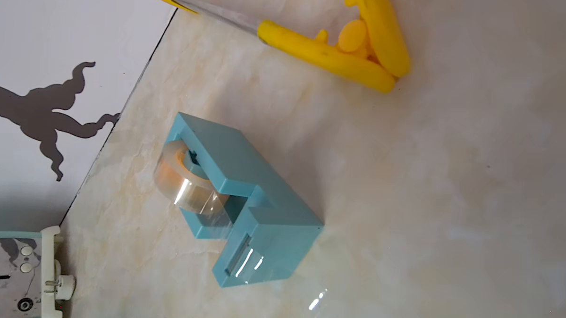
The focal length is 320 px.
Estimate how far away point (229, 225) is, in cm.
20.0
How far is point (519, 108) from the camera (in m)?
0.135
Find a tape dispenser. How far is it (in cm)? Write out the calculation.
Position in the image: (215, 176)
Opposite edges: (166, 139), (290, 275)
Size in pixels = sqrt((290 - 166)^2 + (275 - 139)^2) = 184 px
Real size ≈ 11.9 cm
Depth = focal length * real size / size in pixels = 320 * 11.9 / 184 = 20.7 cm
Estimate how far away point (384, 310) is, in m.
0.165
